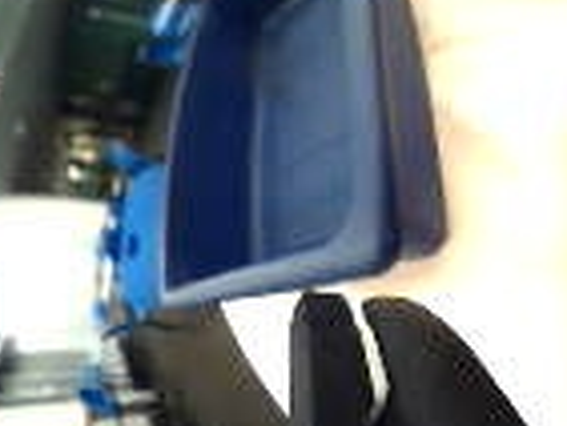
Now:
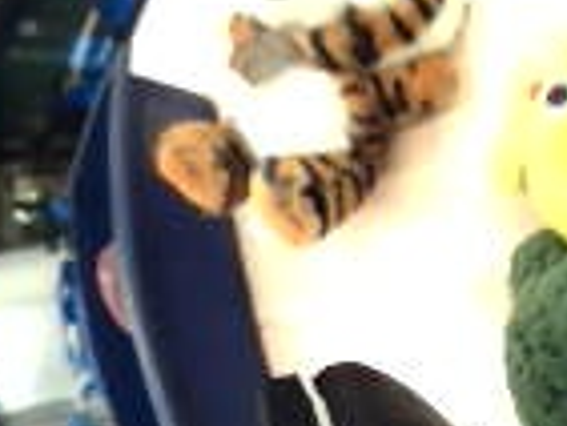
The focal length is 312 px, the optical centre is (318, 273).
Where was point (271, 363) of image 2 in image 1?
[432, 87]
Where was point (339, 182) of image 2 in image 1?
moved
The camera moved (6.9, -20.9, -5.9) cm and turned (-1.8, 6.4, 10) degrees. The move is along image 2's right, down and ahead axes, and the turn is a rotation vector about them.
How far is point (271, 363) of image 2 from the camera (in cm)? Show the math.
In image 1: (432, 87)
Lens distortion: too large to triangulate
Depth by eye: about 23.9 cm
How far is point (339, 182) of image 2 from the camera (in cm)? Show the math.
In image 1: it moved, so can't triangulate
Depth by eye: about 12.2 cm
